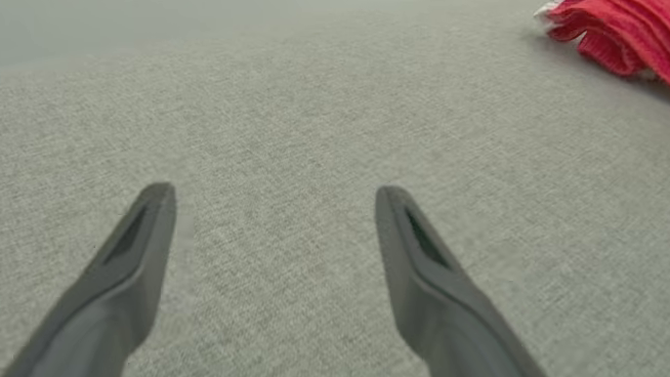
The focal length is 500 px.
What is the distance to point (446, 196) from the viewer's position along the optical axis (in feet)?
0.698

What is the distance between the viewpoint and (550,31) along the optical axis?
41.0cm

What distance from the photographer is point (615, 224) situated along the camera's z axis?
22.1 cm

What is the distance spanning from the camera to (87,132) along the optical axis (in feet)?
0.674

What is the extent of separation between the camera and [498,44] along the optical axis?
1.259 ft

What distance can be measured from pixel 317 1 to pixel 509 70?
56.1 cm

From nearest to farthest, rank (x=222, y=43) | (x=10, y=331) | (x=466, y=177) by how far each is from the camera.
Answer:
1. (x=10, y=331)
2. (x=466, y=177)
3. (x=222, y=43)

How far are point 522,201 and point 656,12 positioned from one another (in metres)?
0.211

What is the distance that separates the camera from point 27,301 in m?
0.133

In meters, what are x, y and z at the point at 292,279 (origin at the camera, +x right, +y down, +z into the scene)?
(-0.014, 0.029, 0.161)

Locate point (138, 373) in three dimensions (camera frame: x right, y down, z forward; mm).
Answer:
(-51, 48, 125)

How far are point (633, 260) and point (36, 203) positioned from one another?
0.730 ft

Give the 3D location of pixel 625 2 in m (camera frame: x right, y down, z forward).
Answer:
(0.190, -0.123, 0.351)

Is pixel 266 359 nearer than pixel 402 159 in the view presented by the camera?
Yes

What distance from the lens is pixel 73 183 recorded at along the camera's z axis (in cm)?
17.6

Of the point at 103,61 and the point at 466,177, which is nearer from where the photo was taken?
the point at 466,177

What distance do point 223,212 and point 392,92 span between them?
0.142 metres

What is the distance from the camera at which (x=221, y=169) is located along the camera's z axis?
19.8 cm

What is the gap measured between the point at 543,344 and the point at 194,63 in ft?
0.751

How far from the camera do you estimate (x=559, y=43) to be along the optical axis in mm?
404

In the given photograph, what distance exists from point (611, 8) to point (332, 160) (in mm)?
250

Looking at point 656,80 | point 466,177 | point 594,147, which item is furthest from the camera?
point 656,80

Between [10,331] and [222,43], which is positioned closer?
[10,331]
